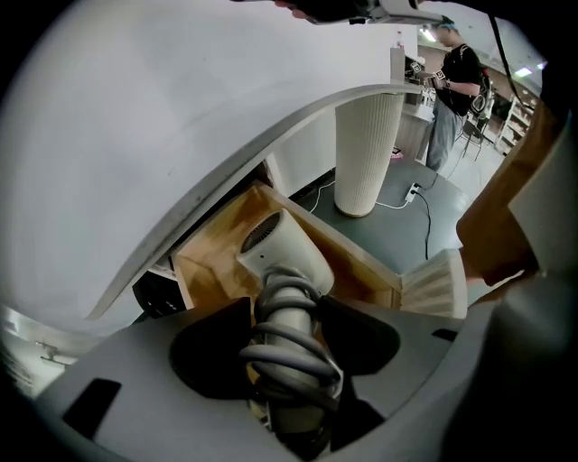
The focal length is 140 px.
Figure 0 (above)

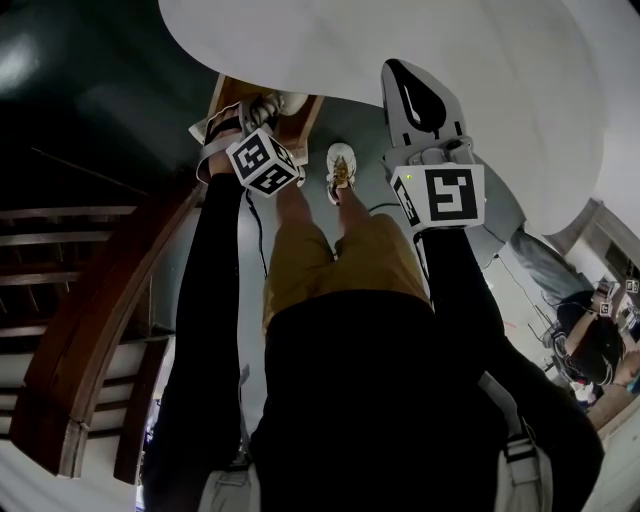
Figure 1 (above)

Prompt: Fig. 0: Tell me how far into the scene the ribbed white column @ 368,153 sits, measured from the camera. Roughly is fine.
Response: 48 centimeters, roughly.

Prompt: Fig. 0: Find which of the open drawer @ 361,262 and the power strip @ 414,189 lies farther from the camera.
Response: The power strip is more distant.

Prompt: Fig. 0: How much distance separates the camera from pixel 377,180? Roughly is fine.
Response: That's 60 centimeters.

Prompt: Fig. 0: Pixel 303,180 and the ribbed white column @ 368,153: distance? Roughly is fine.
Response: 50 centimeters

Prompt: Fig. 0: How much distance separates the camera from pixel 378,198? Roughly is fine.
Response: It's 85 centimeters away.

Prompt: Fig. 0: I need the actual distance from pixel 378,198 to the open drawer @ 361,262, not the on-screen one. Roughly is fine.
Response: About 94 centimeters apart.

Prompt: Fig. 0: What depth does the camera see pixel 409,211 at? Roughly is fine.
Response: Somewhere near 76 centimeters.

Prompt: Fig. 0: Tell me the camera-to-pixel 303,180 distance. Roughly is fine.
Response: Roughly 92 centimeters.

